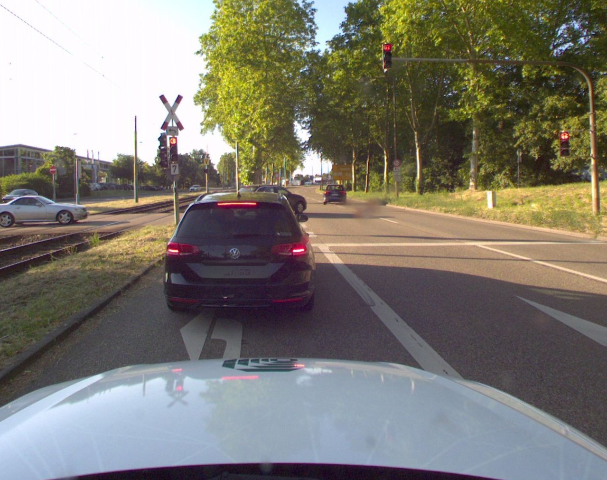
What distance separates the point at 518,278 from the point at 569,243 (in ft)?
18.4

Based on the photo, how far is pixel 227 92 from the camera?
3820 centimetres

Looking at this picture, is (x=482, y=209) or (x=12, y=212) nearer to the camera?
(x=12, y=212)

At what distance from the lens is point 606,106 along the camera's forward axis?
2813 cm

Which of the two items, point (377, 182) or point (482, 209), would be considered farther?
point (377, 182)

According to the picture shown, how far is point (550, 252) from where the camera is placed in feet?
35.1

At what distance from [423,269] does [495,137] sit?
102ft

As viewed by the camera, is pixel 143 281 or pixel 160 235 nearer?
pixel 143 281

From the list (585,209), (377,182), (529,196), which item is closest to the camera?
(585,209)

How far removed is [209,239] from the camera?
4.91 metres

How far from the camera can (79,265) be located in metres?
7.87

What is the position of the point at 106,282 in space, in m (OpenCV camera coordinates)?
(-2.93, 0.61, 6.63)

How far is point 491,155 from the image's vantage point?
37407 mm

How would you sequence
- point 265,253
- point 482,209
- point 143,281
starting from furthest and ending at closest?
1. point 482,209
2. point 143,281
3. point 265,253

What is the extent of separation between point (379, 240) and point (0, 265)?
29.8 feet

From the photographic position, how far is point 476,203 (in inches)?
1000

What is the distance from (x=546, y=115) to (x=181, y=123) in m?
25.4

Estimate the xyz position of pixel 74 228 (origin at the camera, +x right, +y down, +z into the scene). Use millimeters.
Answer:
(-8636, -415, 16465)

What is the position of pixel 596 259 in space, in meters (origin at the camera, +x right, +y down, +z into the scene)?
(5.65, 0.31, 9.80)

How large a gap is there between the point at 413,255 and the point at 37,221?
15.9m

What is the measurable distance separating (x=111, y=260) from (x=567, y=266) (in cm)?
833

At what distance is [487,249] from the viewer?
36.5 ft

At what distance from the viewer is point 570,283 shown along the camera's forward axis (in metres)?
7.50
